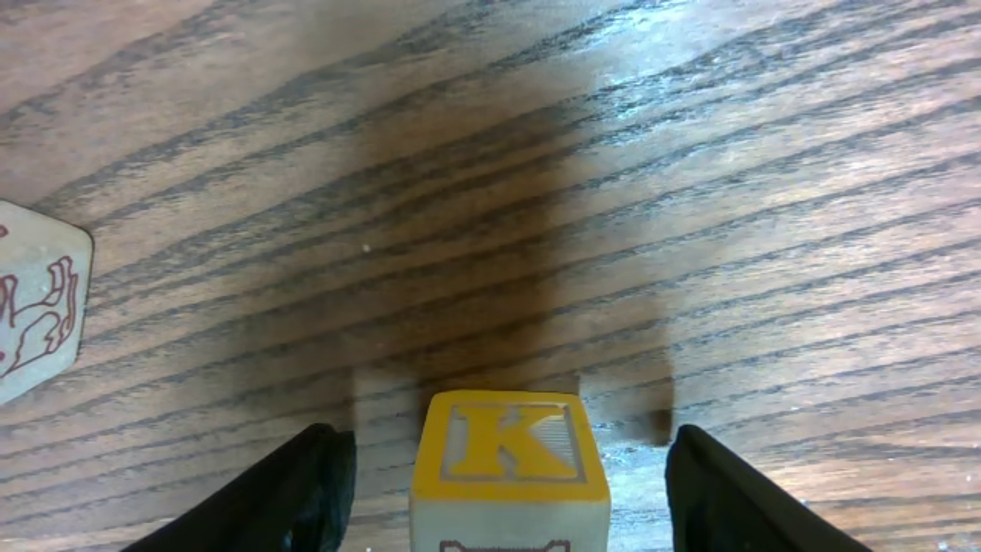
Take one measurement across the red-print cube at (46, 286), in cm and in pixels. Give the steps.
Real size ~ 3.1 cm
Edges: (46, 216), (46, 379)
Size in the image = 379 - 216 = 163 px
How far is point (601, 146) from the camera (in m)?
0.085
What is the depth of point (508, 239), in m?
0.090
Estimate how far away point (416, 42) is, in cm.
8.1
